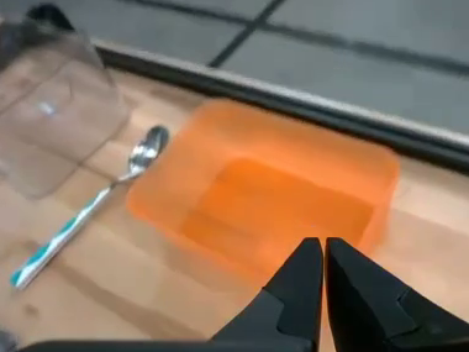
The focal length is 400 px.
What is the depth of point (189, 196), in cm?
38.5
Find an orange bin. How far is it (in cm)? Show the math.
Position in the image: (270, 199)
Edges: (154, 164), (383, 235)
Size in pixels = √((383 - 154)² + (235 - 164)²) = 240 px
True size ≈ 21.1 cm
Depth = focal length × true size / size in pixels = 400 × 21.1 / 240 = 35.2 cm
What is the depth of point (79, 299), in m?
0.34
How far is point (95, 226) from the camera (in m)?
0.39
